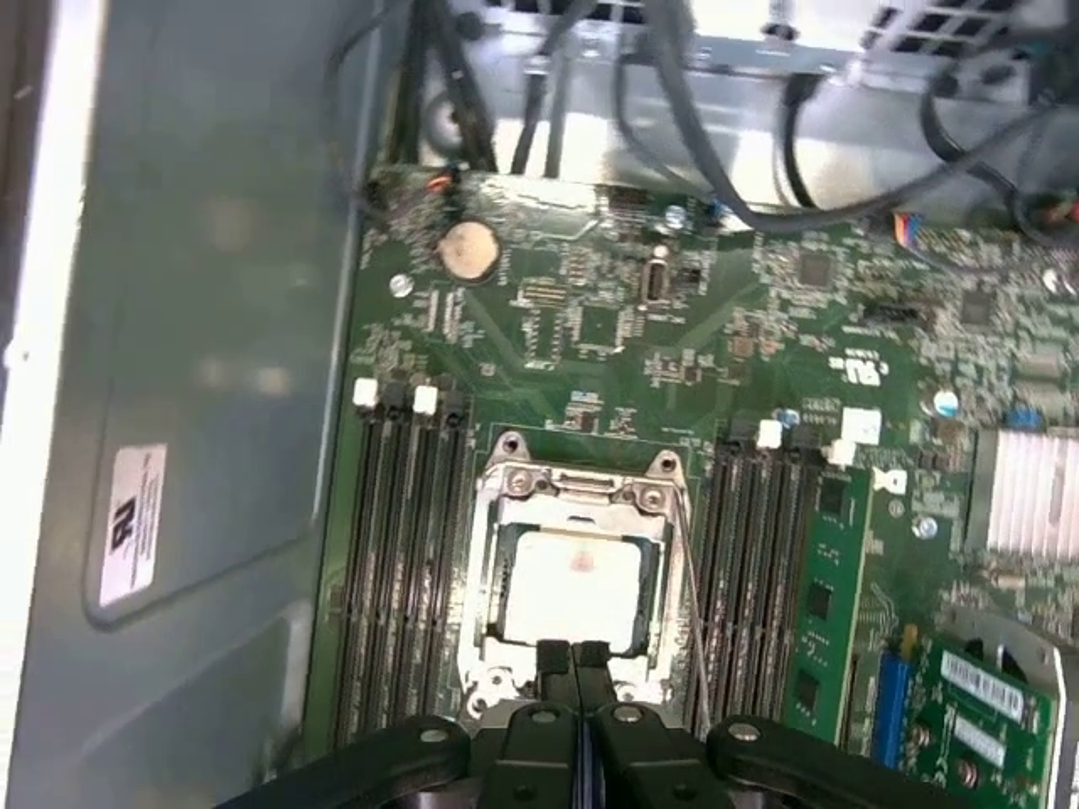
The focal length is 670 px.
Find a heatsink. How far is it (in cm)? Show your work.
Location: (1029, 489)
Edges: (1023, 432), (1023, 555)
Span in pixels = 555 - 432 = 123 px
Real span: about 4.2 cm
Distance from the camera = focal length * real span / span in pixels = 670 * 4.2 / 123 = 22.9 cm
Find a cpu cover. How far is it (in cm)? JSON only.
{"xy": [582, 489], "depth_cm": 23.2}
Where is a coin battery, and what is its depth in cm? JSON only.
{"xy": [467, 251], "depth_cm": 23.4}
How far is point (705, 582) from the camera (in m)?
0.234
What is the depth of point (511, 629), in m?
0.230
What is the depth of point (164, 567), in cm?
14.4
